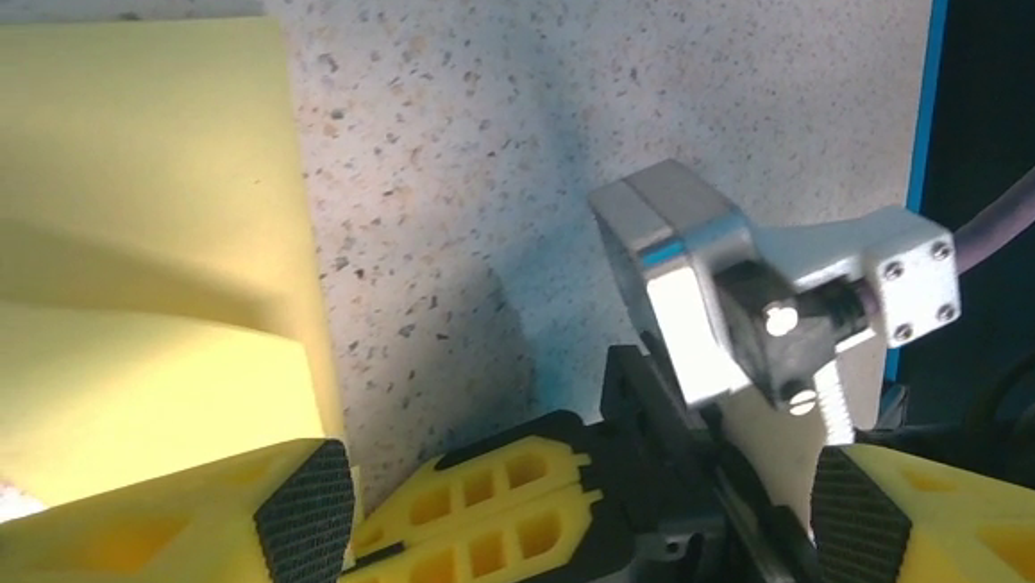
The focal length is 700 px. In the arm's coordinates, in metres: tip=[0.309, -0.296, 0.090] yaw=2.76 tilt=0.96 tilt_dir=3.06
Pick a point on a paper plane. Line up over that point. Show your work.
Paper plane: pixel (143, 238)
Going straight down, the gripper lands at: (268, 336)
Offset right in the image ≈ -0.021 m
Offset up in the image ≈ 0.025 m
Image right, in the arm's axes = (cos(yaw), sin(yaw)) = (cos(2.76), sin(2.76)) = (-0.928, 0.372)
Image up, in the arm's axes = (-sin(yaw), cos(yaw)) = (-0.372, -0.928)
Move = offset right × image right + offset up × image up = -0.021 × (-0.928, 0.372) + 0.025 × (-0.372, -0.928) = (0.010, -0.031) m
New position = tip + move = (0.309, -0.296) + (0.010, -0.031) = (0.319, -0.327) m
Distance to move = √(0.010² + (-0.031)²) = 0.033 m
Lined up before the move (within 0.02 m)? 0.033 ≥ 0.02, so no
